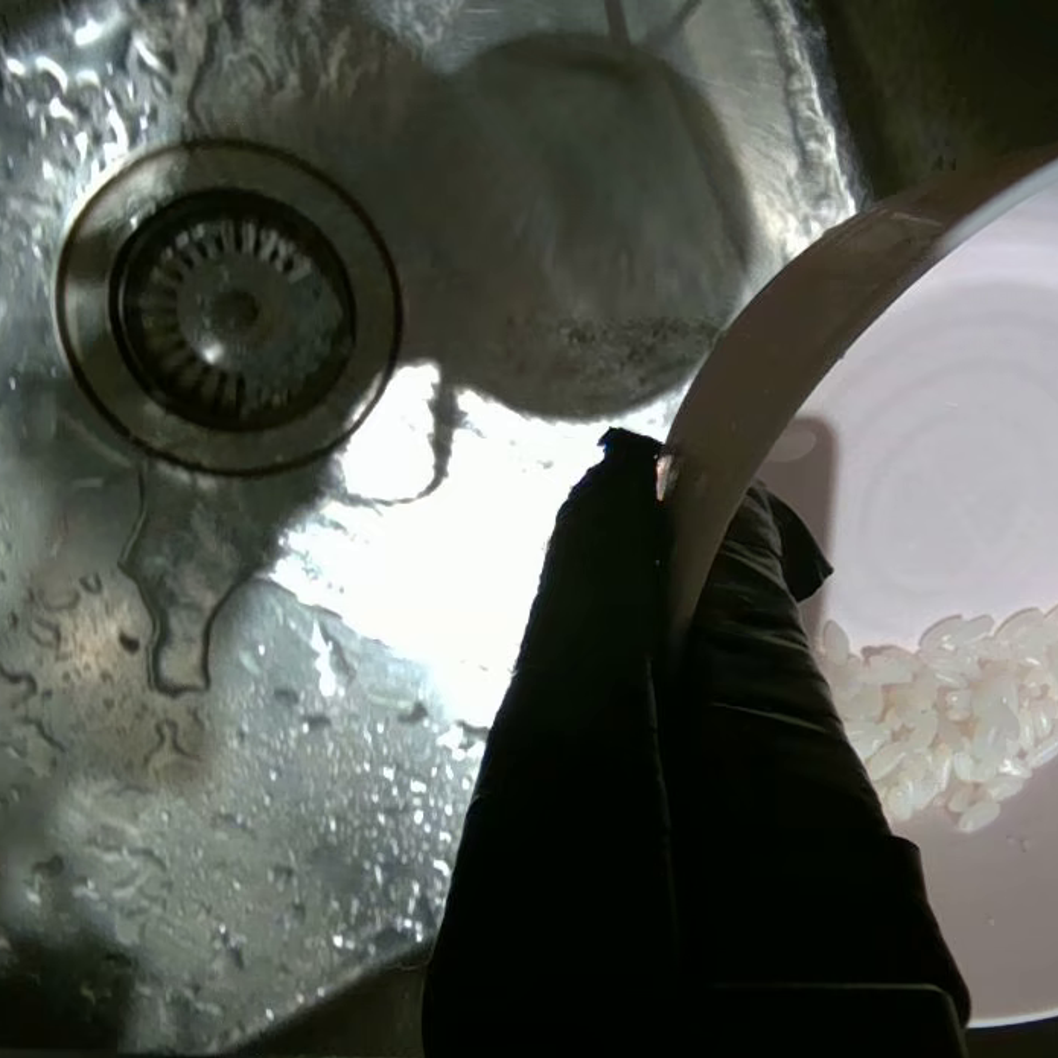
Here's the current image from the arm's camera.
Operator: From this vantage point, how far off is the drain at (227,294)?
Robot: 355 mm.
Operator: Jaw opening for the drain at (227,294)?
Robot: 119 mm.
